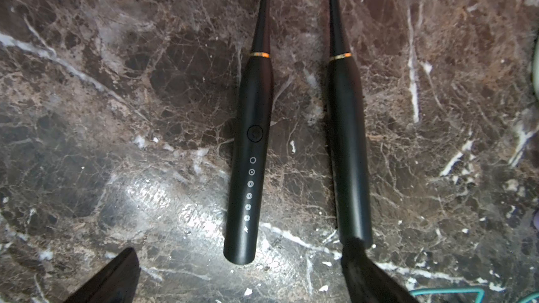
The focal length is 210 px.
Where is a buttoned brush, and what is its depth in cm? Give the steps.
Position in the image: (249, 152)
Endpoints: (236, 109), (271, 113)
Span in pixels = √((271 - 236)² + (113 - 109)²) = 35 px
Real span ≈ 2.3 cm
Distance from the camera = focal length × real span / span in pixels = 210 × 2.3 / 35 = 13.8 cm
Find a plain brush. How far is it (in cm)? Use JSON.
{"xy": [350, 152], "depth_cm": 14.9}
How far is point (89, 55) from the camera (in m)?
0.139
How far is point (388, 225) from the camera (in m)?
0.186
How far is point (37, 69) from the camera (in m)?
0.136
